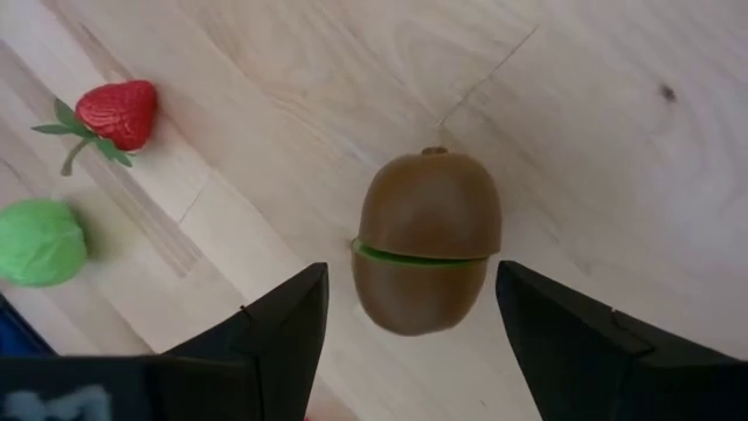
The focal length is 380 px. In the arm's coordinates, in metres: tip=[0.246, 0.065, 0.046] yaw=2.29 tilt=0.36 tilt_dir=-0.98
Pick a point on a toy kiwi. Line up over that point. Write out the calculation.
Toy kiwi: at (427, 241)
Going straight down, the gripper lands at: (419, 264)
Error right in the picture ~ 0.002 m
Error up in the picture ~ 0.007 m
Picture right, in the arm's axes = (cos(yaw), sin(yaw)) = (cos(2.29), sin(2.29)) = (-0.659, 0.752)
Picture up, in the arm's axes = (-sin(yaw), cos(yaw)) = (-0.752, -0.659)
Move = error right * picture right + error up * picture up = 0.002 * (-0.659, 0.752) + 0.007 * (-0.752, -0.659) = (-0.007, -0.003) m
New position = tip + move = (0.246, 0.065) + (-0.007, -0.003) = (0.239, 0.062) m
Distance to move = sqrt((-0.007)**2 + (-0.003)**2) = 0.008 m
Lined up to begin with (within 0.02 m)? 0.008 < 0.02, so yes
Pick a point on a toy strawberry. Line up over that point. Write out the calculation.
Toy strawberry: at (110, 121)
Going straight down, the gripper lands at: (419, 264)
Error right in the picture ~ -0.147 m
Error up in the picture ~ 0.038 m
Picture right, in the arm's axes = (cos(yaw), sin(yaw)) = (cos(2.29), sin(2.29)) = (-0.659, 0.752)
Picture up, in the arm's axes = (-sin(yaw), cos(yaw)) = (-0.752, -0.659)
Move = error right * picture right + error up * picture up = -0.147 * (-0.659, 0.752) + 0.038 * (-0.752, -0.659) = (0.068, -0.136) m
New position = tip + move = (0.246, 0.065) + (0.068, -0.136) = (0.314, -0.071) m
Distance to move = sqrt(0.068**2 + (-0.136)**2) = 0.152 m
Lined up to begin with (within 0.02 m)? 0.152 >= 0.02, so no
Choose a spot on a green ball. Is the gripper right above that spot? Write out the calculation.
Green ball: at (42, 244)
Going straight down, the gripper lands at: (419, 264)
Error right in the picture ~ -0.209 m
Error up in the picture ~ -0.028 m (as if seen from straight overhead; perspective puts the point's pixel above the landing spot)
Picture right, in the arm's axes = (cos(yaw), sin(yaw)) = (cos(2.29), sin(2.29)) = (-0.659, 0.752)
Picture up, in the arm's axes = (-sin(yaw), cos(yaw)) = (-0.752, -0.659)
Move = error right * picture right + error up * picture up = -0.209 * (-0.659, 0.752) + (-0.028) * (-0.752, -0.659) = (0.159, -0.139) m
New position = tip + move = (0.246, 0.065) + (0.159, -0.139) = (0.405, -0.074) m
Distance to move = sqrt(0.159**2 + (-0.139)**2) = 0.211 m
Lined up (within 0.02 m)? 0.211 >= 0.02, so no
